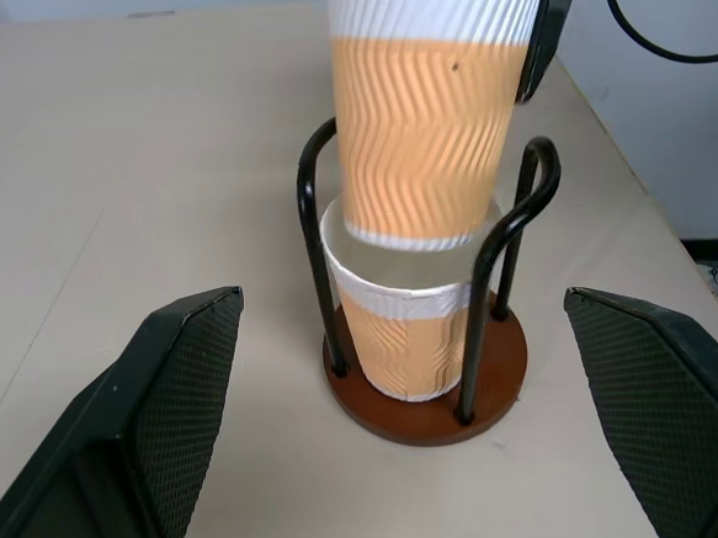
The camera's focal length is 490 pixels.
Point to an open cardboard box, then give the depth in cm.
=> I can't see the open cardboard box here.
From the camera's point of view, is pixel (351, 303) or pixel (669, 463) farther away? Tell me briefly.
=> Of pixel (669, 463) and pixel (351, 303), the more distant from the viewpoint is pixel (351, 303).
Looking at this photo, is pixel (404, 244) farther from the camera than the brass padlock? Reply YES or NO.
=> No brass padlock in view, so I can't say.
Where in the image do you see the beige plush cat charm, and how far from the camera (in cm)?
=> I can't spot any beige plush cat charm.
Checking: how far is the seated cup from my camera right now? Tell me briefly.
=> Looking through the camera, the seated cup is about 19.5 centimetres away.
